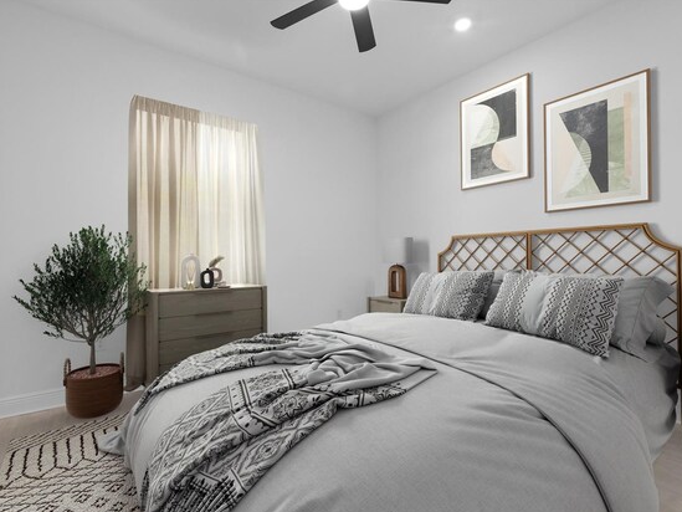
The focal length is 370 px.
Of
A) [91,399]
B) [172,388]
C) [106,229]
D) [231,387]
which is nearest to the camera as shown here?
[231,387]

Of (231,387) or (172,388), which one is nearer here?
(231,387)

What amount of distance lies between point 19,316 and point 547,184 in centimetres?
401

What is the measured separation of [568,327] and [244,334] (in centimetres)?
241

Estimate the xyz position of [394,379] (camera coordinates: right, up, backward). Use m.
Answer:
(0.19, -0.44, -1.32)

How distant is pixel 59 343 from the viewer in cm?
274

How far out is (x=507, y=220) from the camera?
325 cm

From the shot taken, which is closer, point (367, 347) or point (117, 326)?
point (367, 347)

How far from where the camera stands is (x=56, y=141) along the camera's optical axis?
274 cm

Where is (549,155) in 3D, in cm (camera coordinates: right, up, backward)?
(163, 78, -294)

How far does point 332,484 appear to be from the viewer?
866mm

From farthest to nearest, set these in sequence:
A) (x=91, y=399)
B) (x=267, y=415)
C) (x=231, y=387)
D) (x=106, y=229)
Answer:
(x=106, y=229)
(x=91, y=399)
(x=231, y=387)
(x=267, y=415)

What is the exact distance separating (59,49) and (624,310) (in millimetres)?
4088

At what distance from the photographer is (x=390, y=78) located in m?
3.69

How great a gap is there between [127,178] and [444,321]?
2660mm

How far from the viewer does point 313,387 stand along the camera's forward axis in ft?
4.06

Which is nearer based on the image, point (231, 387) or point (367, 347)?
point (231, 387)

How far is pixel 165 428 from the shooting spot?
1338mm

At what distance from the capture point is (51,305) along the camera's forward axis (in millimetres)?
2422

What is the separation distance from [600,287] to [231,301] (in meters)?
2.59

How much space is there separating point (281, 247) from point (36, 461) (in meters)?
2.46

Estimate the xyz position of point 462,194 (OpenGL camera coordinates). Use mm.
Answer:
(1164, 588, -3598)

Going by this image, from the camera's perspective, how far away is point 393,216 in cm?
439
